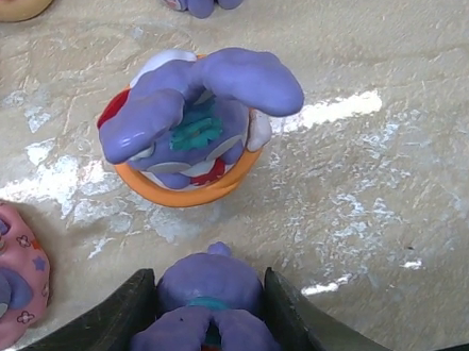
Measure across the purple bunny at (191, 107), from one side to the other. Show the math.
True size: about 4.0 cm
Edges: (147, 63), (240, 156)
Apparent size = sqrt((240 - 147)^2 + (156 - 63)^2) = 132 px
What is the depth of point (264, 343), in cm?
9.0
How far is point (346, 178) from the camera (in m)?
0.17
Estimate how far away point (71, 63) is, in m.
0.18
